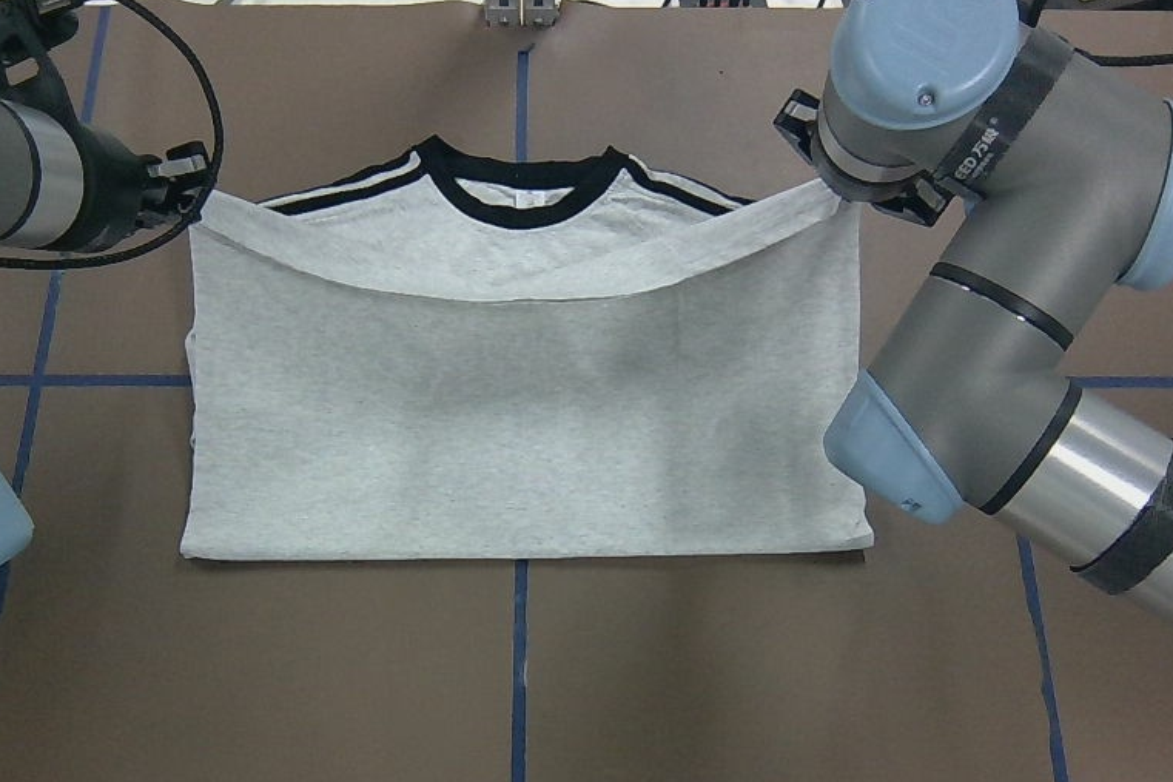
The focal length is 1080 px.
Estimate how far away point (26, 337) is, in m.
0.904
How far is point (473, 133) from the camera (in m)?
0.985
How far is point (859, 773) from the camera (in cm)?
79.1
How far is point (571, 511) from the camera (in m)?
0.857
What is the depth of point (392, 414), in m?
0.878
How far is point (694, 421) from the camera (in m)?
0.876
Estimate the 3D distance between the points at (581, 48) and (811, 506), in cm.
50.2
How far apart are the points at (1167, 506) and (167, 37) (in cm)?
93.6
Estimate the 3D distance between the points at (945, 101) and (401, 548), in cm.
51.0
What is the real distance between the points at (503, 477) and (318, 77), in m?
0.447
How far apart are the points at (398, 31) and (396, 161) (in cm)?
15.1
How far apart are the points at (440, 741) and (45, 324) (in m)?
0.490
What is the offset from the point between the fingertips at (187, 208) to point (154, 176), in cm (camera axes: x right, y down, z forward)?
1.8, 1.2, -11.4
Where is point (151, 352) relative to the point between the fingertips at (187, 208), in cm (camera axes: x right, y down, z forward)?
-7.2, 8.4, 12.7
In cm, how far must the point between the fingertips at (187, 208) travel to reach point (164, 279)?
17.5
